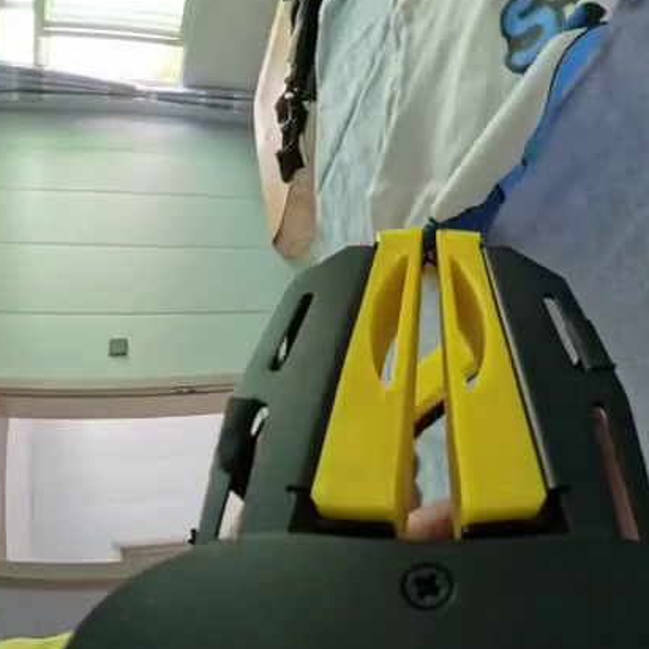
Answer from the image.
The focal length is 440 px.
Prompt: i need the depth for the spot at x=103, y=228
(Unit: centimeters) Format: JSON
Response: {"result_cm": 293}

Prompt: how far away is the spot at x=408, y=111 from the camera in this shot
(Unit: centimeters) Format: JSON
Response: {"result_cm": 39}

Prompt: How much distance separates the camera from the spot at x=176, y=283 (centimeters)? Format: JSON
Response: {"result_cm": 289}

Prompt: which is nearer, the spot at x=267, y=117 or the spot at x=291, y=217
Format: JSON
Response: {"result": "spot at x=291, y=217"}

Prompt: What is the distance between the camera and the spot at x=76, y=193 (centimeters)? Format: JSON
Response: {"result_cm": 299}

Prompt: what's the real distance the spot at x=291, y=217 to the spot at x=408, y=111
(Unit: centimeters) Format: JSON
Response: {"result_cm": 175}

